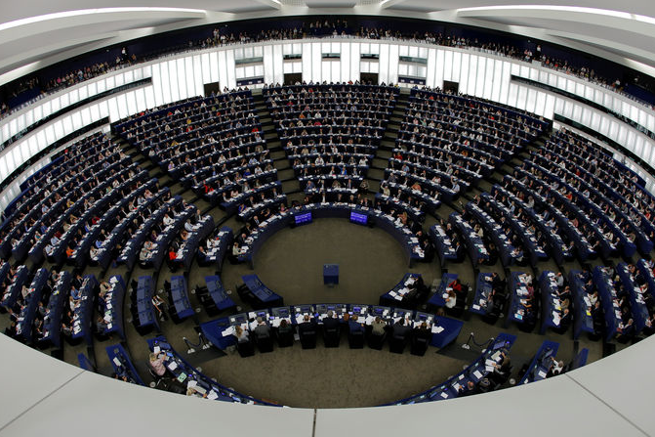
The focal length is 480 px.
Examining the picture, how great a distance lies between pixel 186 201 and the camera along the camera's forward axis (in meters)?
22.1

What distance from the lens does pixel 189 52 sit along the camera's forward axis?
30725mm

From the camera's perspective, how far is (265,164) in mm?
23647

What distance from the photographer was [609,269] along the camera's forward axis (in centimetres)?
1616

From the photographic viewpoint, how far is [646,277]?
15.7m

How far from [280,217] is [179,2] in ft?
35.2

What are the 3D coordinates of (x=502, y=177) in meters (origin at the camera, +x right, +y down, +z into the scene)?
(8.48, -1.98, 23.07)

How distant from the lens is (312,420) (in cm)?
250

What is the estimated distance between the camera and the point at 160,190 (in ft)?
71.9

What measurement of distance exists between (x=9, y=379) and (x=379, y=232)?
18236 mm

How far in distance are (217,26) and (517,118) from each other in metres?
19.8

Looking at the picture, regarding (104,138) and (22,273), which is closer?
(22,273)

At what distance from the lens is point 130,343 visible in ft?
49.5

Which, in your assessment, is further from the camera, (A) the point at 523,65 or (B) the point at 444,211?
(A) the point at 523,65

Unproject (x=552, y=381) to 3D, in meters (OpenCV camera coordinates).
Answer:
(1.34, 0.97, 2.80)

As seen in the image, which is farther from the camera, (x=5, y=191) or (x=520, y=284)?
(x=5, y=191)

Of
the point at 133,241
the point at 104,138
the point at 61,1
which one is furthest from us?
the point at 104,138

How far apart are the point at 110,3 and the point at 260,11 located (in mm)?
15818

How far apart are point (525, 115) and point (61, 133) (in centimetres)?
2470

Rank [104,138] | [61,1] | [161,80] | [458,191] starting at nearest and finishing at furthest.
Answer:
[61,1] → [458,191] → [104,138] → [161,80]

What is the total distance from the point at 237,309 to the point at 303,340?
2.88 metres

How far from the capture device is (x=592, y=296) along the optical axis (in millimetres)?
15026

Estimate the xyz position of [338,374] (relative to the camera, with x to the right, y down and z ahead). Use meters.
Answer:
(0.32, 4.60, 14.02)
